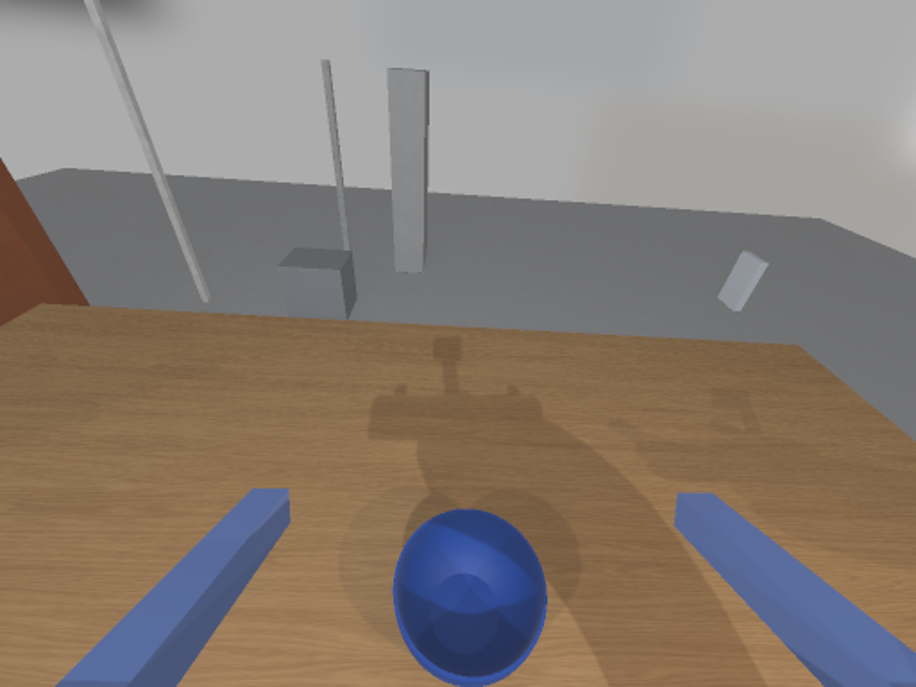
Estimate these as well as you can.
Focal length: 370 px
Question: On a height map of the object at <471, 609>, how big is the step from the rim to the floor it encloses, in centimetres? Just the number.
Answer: 7

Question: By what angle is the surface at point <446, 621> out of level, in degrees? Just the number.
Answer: 0

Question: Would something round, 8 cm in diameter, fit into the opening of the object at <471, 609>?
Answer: yep

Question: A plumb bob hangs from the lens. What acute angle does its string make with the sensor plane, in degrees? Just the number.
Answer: 36

